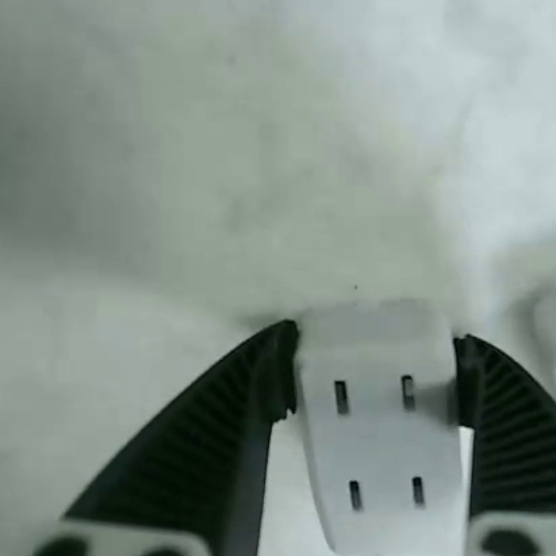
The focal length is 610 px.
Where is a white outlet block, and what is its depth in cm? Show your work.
Pixel: (374, 451)
Endpoints: (304, 437), (457, 426)
Apparent size = √((457 - 304)² + (437 - 426)²) = 153 px
Physical size ≈ 3.1 cm
Depth = focal length × physical size / apparent size = 610 × 3.1 / 153 = 12.4 cm
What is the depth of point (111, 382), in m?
0.142
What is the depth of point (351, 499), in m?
0.129
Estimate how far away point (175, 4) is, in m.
0.104
